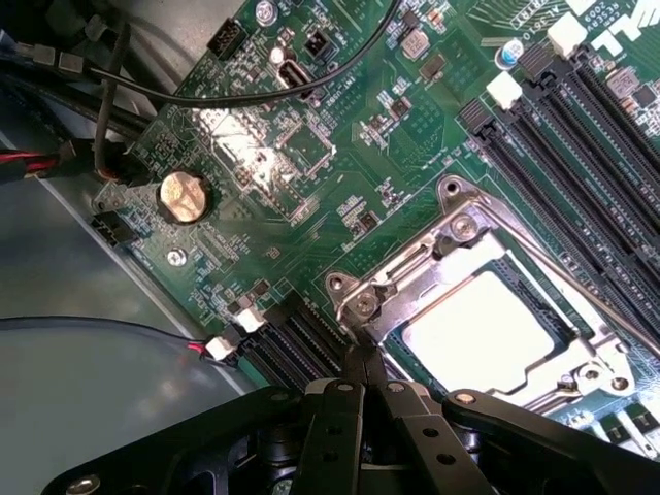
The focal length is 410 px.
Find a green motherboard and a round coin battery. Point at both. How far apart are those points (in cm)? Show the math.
Green motherboard: pixel (310, 175), depth ≈ 15.4 cm
Round coin battery: pixel (183, 197), depth ≈ 16.2 cm
Gap across the image ≈ 5.2 cm
Depth gap = 16.2 − 15.4 = 0.8 cm
Distance = √(gap across the image² + depth gap²) = √(5.2² + 0.8²) = 5.3 cm
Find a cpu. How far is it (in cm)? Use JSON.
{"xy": [484, 332], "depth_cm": 14.7}
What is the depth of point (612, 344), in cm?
14.5
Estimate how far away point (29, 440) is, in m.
0.110
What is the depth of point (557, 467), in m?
0.081
